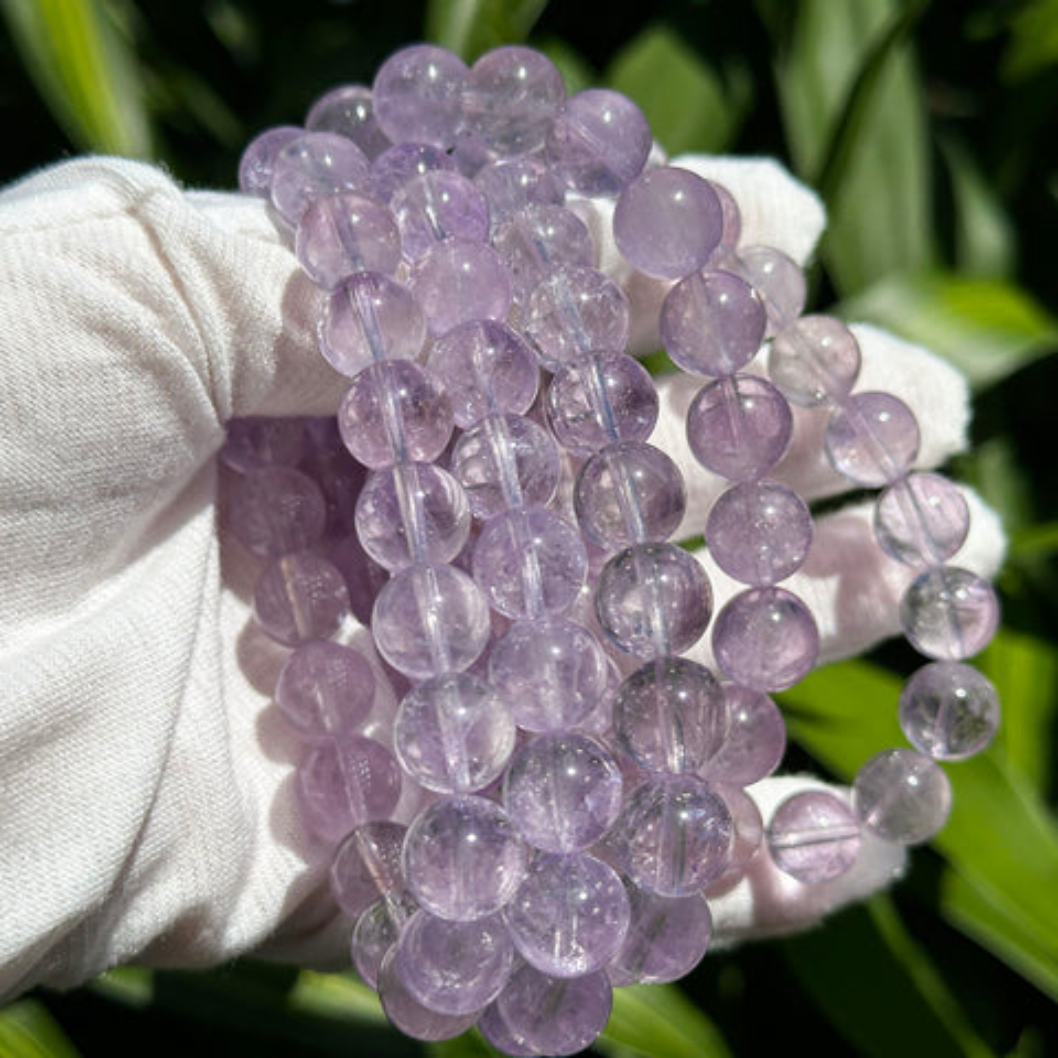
**Give your best guess for how wide the round polished bead at [463, 858] is. Report lengths in cm. Just the number.**
1.1

**width check, the translucent bead at [452, 732] vs 2.2 cm: is it wider
(Y/N)**
N

